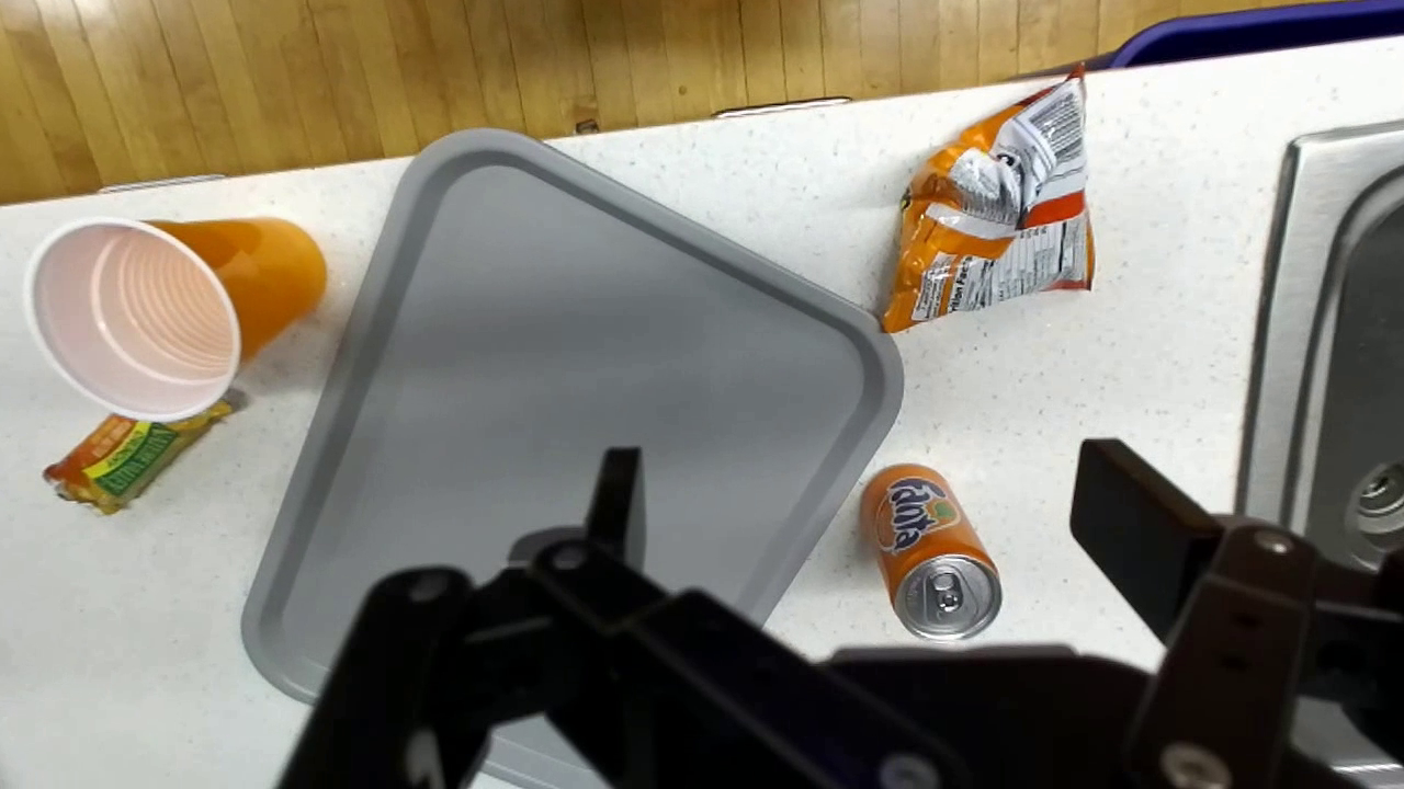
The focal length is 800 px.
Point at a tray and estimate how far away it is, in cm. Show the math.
Location: (527, 384)
Opposite edges: (325, 386), (805, 562)
Apparent span = √((805 − 325)² + (562 − 386)²) = 511 px
True span ≈ 30.5 cm
Depth = focal length × true span ÷ apparent span = 800 × 30.5 ÷ 511 = 47.7 cm
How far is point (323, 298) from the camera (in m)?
0.466
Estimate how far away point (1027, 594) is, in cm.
52.7
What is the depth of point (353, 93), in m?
1.243
